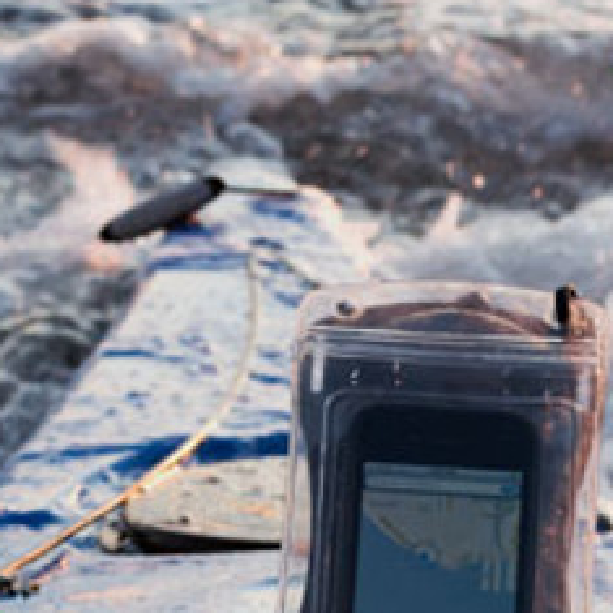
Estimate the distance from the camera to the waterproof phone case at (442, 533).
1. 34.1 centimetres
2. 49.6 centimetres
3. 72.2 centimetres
3.
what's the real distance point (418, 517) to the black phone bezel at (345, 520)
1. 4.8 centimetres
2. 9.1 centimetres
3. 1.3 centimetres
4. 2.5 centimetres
4.
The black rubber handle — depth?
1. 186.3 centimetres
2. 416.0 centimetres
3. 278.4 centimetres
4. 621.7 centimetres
1.
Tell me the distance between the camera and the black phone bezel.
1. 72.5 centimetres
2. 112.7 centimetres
1.
